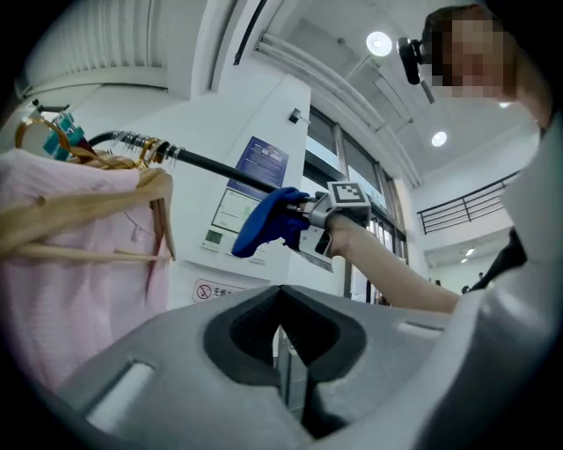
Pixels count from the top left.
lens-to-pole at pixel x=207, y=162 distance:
24.1 cm.
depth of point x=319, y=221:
21.2 cm.
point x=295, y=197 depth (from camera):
24.4 cm.
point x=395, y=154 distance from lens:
284.3 cm.
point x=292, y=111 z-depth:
116.6 cm.
